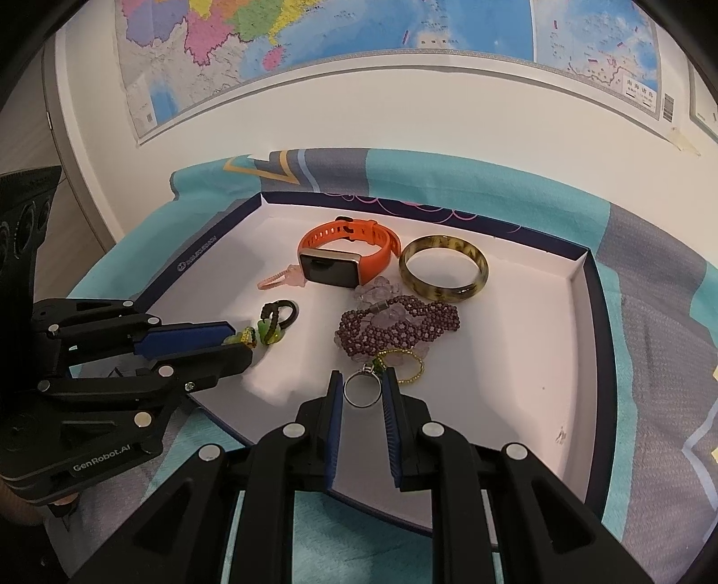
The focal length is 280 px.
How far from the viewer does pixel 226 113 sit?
0.958 ft

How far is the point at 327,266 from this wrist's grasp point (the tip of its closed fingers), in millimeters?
81

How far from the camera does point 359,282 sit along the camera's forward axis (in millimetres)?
174

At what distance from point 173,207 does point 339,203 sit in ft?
1.179

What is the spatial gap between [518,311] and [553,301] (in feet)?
0.109

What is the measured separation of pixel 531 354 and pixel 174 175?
0.616m

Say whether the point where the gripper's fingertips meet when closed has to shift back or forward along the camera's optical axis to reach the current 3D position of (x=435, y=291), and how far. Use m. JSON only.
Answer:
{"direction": "forward", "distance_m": 0.031}

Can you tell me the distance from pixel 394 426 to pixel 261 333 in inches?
4.00

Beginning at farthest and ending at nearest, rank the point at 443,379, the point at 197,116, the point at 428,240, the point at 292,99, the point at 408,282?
the point at 197,116 > the point at 292,99 > the point at 428,240 > the point at 408,282 > the point at 443,379

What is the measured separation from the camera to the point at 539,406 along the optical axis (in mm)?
114

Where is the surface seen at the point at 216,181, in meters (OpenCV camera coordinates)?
(-0.234, -0.210, 0.367)

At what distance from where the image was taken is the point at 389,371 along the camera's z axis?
11.7cm

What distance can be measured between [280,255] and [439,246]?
5.01 inches

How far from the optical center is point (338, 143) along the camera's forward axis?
0.275 metres

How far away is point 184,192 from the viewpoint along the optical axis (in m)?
0.412

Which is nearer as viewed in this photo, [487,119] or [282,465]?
[282,465]

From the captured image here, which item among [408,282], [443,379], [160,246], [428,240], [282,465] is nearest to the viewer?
[282,465]

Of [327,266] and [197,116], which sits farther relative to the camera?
[197,116]

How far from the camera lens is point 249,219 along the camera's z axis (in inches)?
9.66

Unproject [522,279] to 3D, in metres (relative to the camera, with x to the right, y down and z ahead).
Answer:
(0.114, -0.022, 0.170)

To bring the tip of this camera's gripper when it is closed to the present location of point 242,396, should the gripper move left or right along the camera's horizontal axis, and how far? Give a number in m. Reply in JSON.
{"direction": "left", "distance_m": 0.066}

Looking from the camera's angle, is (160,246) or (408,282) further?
(160,246)

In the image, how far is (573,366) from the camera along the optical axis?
0.402 ft

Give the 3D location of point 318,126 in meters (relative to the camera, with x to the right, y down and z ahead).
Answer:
(-0.049, -0.216, 0.266)

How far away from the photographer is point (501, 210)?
0.224 m

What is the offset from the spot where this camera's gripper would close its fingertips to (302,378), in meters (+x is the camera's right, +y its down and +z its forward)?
(-0.032, 0.000, 0.013)

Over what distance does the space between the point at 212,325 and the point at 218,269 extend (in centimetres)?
10.1
